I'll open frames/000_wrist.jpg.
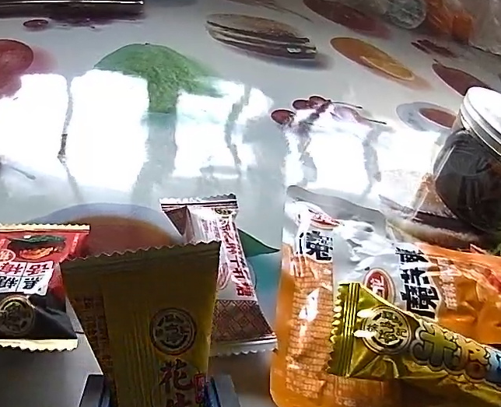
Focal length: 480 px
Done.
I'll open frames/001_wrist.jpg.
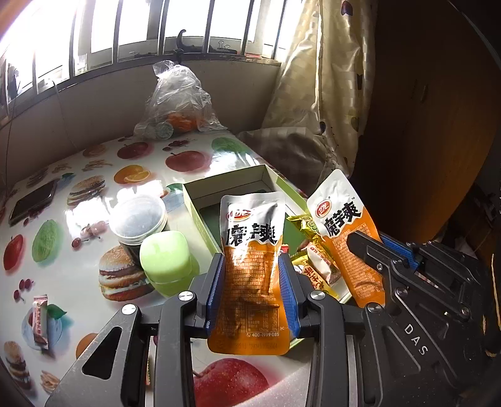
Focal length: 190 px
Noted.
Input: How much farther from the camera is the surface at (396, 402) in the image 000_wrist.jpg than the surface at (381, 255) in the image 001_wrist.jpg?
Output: 0.054m.
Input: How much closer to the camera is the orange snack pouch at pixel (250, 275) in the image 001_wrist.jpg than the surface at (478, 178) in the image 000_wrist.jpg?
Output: 0.138m.
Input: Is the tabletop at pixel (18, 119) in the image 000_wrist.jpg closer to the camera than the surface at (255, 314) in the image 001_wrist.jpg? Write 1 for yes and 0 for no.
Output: 0
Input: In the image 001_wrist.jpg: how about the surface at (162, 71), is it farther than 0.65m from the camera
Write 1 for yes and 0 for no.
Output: 0
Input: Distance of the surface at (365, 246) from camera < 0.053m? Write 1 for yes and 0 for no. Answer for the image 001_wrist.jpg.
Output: 0
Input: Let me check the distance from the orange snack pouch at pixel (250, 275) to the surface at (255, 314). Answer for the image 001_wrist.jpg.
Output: About 0.025m.
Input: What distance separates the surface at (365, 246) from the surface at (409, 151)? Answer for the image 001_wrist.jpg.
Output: About 0.717m.
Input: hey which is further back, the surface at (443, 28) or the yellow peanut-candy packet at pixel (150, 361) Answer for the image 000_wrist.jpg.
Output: The surface at (443, 28).
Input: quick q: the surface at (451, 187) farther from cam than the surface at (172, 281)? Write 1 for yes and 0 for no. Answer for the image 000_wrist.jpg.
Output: 1
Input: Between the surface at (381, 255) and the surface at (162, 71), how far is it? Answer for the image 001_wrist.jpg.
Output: About 0.513m.
